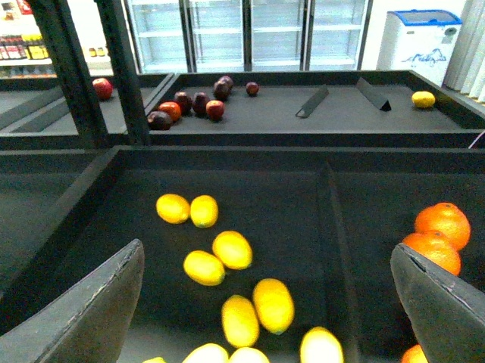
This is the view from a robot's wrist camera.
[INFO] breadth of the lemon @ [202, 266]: 0.06 m.
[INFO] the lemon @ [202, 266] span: 0.08 m.
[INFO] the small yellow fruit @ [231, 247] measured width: 0.09 m.
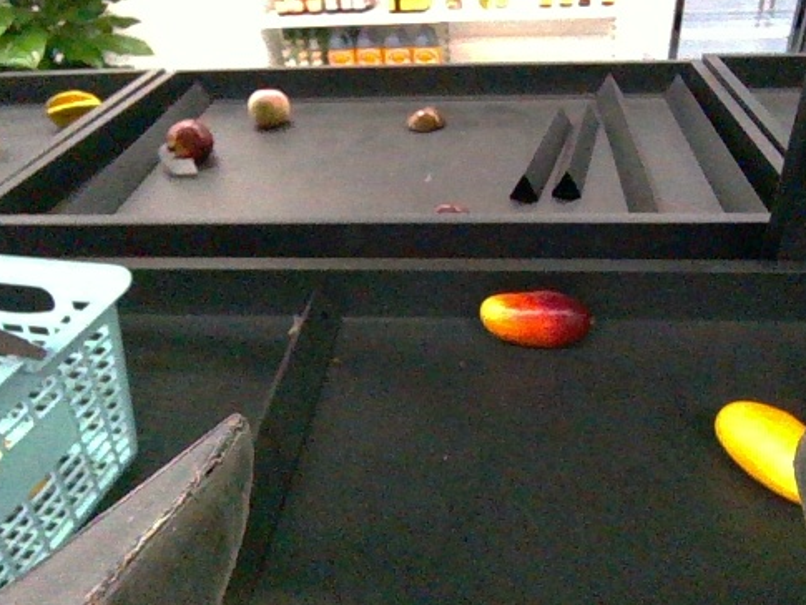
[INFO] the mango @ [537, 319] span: 0.13 m.
